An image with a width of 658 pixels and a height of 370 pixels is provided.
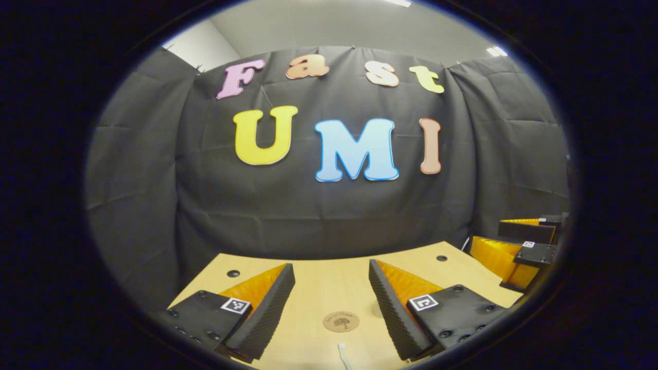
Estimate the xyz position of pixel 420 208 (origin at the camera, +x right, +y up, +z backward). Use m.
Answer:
(0.434, -0.116, -0.680)

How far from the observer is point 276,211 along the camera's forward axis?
66.3 centimetres

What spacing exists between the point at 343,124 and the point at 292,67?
469 millimetres

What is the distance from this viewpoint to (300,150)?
0.650 meters

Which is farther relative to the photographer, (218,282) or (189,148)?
(189,148)

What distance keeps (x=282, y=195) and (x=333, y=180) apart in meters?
0.221

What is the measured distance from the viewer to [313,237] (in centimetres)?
67.6

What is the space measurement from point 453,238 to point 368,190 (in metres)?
0.542

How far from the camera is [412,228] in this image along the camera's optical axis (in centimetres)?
68.7

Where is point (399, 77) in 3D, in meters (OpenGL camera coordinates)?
(0.384, 0.672, -0.633)

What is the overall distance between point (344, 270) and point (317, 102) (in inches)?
29.71

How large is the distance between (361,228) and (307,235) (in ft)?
0.770

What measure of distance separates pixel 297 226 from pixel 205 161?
0.576m

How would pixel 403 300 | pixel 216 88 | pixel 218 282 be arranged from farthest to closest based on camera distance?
pixel 216 88, pixel 218 282, pixel 403 300

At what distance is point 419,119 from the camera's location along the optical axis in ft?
2.132

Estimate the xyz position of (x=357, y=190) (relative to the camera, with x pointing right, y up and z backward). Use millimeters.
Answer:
(121, -15, -670)

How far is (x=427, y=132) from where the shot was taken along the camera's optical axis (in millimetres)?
649

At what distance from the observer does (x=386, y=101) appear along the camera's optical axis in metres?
0.641

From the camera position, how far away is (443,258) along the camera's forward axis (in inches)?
17.56

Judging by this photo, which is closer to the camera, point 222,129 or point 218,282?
point 218,282

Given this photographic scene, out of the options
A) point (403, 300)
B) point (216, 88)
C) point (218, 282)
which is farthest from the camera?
point (216, 88)

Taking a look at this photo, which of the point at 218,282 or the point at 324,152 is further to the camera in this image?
the point at 324,152

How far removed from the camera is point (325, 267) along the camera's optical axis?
1.597 feet
